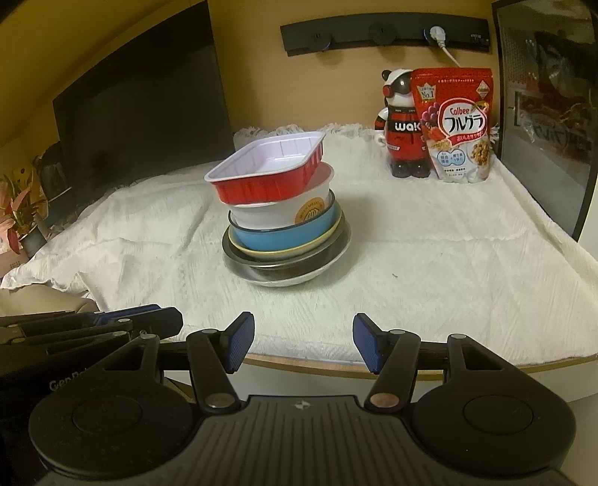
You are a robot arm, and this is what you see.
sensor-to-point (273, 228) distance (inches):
12.5
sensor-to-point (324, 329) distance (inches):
12.3
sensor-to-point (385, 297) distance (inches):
13.1
